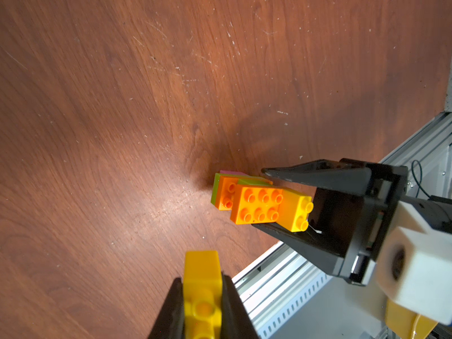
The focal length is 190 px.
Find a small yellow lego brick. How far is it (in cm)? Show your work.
Location: (202, 277)
Endpoints: (183, 294), (221, 294)
Apparent size = 221 - 183 = 38 px
Physical size ~ 1.4 cm
Distance = focal length * physical size / apparent size = 190 * 1.4 / 38 = 7.0 cm
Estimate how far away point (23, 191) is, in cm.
15.5
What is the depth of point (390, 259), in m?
0.105
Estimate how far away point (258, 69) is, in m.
0.215
